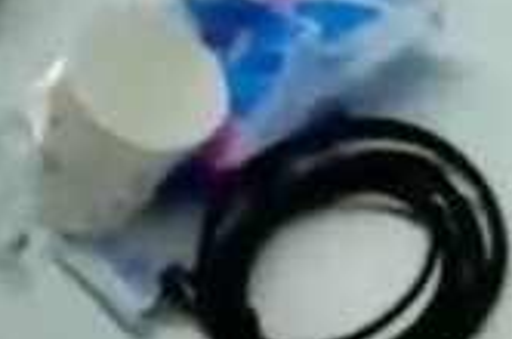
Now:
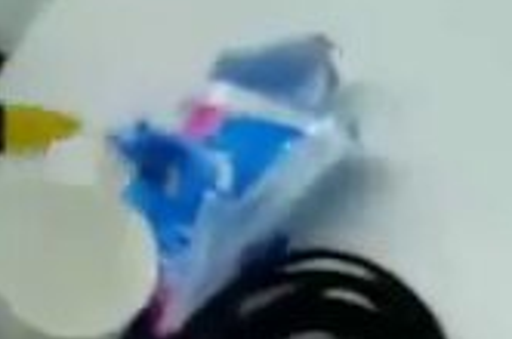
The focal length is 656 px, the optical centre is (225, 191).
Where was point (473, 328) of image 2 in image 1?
out of view
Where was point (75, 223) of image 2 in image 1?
[153, 49]
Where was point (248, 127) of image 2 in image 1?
[325, 5]
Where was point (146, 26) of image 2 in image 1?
out of view
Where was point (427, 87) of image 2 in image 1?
[500, 6]
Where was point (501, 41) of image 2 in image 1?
out of view
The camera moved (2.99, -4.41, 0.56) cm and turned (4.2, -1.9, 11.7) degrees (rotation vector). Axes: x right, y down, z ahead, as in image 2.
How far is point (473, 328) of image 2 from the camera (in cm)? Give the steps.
In image 1: out of view, so can't triangulate
Estimated depth ≈ 19.4 cm
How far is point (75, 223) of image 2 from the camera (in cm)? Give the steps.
In image 1: (153, 49)
Lens distortion: small
Without the rotation = (153, 49) rotated by (-4.2, 1.9, -11.7) degrees = (154, 114)
Disparity in y = 114 - 223 = -109 px
Pixels from centre = 114 - 191 = -77 px
Depth = (focal length × move down - pixels from centre × move ahead) / disparity = (656 × (-4.41) - (-77) × 0.56) / (-109) = (-2892.96 - (-43.12)) / (-109) = -2849.84 / (-109) = 26.1 cm
